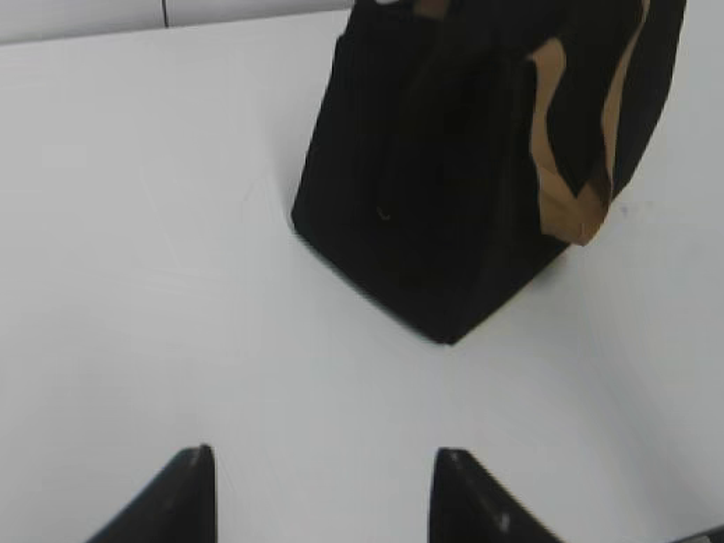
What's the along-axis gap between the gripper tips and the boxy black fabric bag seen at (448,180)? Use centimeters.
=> approx. 24.3 cm
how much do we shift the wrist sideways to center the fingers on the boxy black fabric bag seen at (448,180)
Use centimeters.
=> 6.4 cm right
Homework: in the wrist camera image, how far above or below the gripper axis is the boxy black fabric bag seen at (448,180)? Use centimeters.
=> 1.6 cm up
